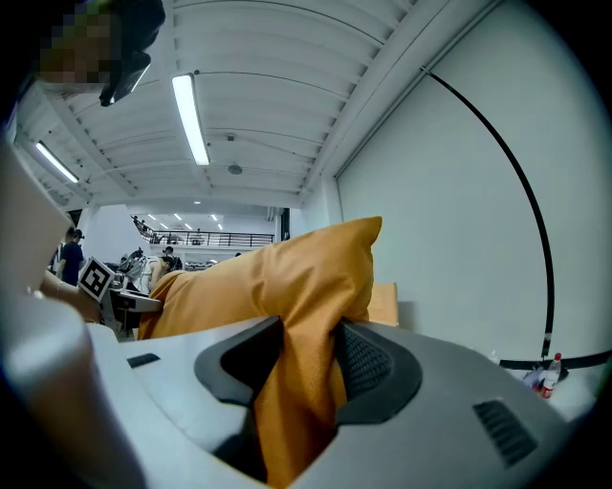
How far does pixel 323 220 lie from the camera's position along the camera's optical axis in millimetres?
2031

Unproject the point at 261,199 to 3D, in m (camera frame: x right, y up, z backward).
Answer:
(-0.937, 1.004, -2.817)

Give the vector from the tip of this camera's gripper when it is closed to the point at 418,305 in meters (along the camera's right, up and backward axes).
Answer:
(0.836, -0.376, -0.773)

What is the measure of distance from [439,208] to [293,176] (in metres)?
2.344

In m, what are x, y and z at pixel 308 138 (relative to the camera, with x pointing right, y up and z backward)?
(0.018, 1.521, -1.736)

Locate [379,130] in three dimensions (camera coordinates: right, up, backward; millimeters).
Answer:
(772, 1261, -1201)

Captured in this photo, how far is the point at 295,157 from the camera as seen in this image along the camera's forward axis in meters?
2.056

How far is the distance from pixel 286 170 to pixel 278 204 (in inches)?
30.99

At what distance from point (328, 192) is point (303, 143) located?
0.803m

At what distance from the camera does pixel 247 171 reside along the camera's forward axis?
88.70 inches

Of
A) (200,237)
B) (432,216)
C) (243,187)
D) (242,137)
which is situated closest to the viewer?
(432,216)

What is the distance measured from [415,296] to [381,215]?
786mm

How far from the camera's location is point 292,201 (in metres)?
3.026

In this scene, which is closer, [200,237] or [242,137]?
[242,137]

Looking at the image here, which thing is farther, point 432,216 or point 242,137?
point 242,137

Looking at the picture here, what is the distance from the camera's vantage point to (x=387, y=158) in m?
1.152

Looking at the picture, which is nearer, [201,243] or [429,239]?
[429,239]

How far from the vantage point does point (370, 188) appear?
4.634 ft

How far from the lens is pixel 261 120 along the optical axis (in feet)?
4.564

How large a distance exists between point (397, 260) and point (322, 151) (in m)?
1.782

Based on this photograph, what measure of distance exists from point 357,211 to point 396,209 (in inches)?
22.21

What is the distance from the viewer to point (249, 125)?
1.424 meters

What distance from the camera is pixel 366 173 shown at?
145.9cm

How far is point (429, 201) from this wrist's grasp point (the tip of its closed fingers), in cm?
119.6

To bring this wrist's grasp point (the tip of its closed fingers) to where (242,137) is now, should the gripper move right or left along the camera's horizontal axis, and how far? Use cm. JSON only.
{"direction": "left", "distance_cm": 86.6}

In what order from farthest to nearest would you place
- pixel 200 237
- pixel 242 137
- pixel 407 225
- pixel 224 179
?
pixel 200 237 > pixel 224 179 > pixel 242 137 > pixel 407 225

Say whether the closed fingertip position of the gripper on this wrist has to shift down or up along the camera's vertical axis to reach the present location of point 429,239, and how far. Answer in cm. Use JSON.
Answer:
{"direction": "up", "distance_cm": 11.3}
